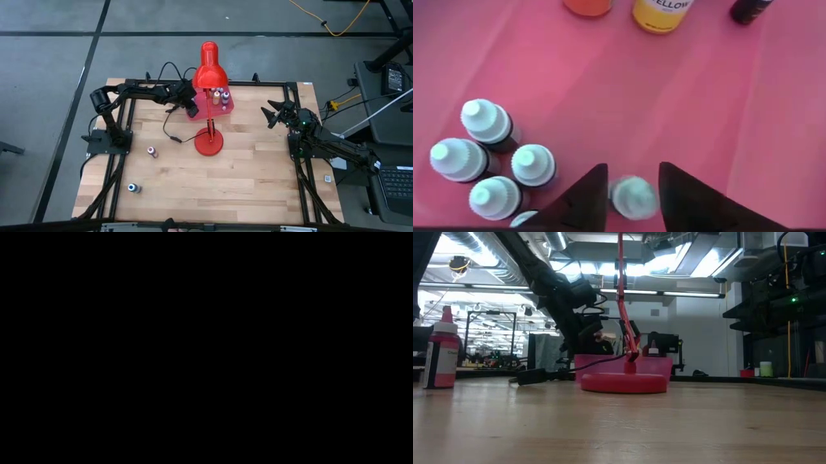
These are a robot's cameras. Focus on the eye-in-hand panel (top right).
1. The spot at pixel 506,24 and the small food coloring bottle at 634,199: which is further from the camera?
the spot at pixel 506,24
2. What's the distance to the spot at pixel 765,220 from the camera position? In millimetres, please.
roughly 61 mm
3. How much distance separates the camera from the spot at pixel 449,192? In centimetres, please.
roughly 13.0 cm
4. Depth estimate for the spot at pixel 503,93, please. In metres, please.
roughly 0.151 m
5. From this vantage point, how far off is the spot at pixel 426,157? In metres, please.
roughly 0.133 m
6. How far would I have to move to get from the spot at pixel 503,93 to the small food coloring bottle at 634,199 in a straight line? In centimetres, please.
roughly 9.8 cm
